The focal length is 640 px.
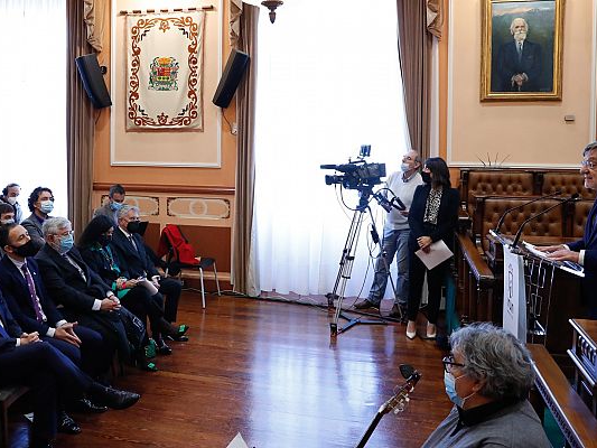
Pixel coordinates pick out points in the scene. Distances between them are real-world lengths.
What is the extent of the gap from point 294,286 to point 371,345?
184cm

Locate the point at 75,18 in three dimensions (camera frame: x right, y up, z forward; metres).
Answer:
(-2.57, 2.37, 7.31)

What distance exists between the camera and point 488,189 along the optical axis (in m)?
6.30

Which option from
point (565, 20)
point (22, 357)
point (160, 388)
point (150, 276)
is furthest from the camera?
point (565, 20)

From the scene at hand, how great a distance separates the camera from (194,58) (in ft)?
23.3

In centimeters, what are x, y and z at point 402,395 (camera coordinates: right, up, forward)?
(31, -52, 194)

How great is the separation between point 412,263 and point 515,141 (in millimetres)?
1956

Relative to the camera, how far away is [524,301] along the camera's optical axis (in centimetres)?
318

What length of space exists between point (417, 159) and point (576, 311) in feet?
8.97

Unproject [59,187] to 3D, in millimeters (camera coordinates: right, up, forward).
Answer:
(-2861, 437, 7613)

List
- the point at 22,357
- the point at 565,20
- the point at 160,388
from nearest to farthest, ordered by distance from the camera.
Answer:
the point at 22,357 < the point at 160,388 < the point at 565,20

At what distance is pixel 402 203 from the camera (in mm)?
5940

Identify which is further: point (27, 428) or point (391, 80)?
point (391, 80)

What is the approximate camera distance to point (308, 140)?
6809mm

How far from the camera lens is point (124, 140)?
24.2 ft

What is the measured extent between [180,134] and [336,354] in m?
3.44

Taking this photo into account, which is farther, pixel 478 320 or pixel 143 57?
pixel 143 57

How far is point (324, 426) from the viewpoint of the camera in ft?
11.9

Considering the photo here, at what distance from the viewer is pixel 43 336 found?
3.57 m

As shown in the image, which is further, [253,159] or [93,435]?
[253,159]

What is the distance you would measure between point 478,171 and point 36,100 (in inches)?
205

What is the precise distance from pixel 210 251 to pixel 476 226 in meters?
2.94

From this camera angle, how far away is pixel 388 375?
4.50 metres
